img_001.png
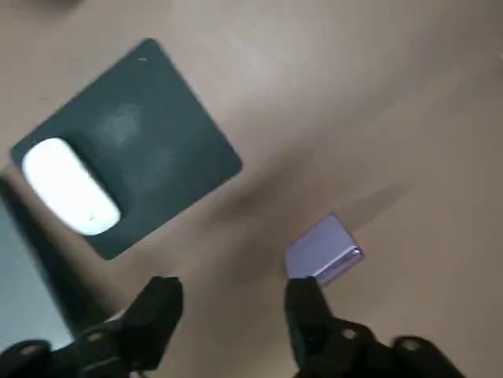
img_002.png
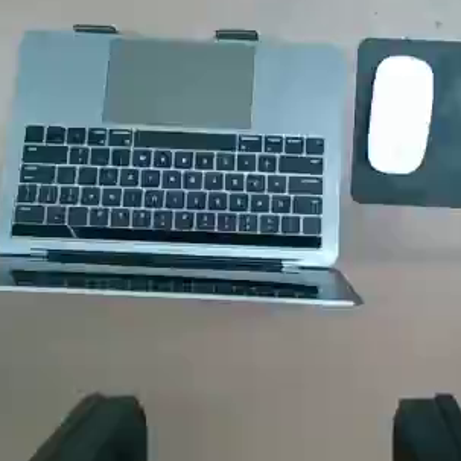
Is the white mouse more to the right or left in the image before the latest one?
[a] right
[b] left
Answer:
b
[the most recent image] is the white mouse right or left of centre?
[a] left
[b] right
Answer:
b
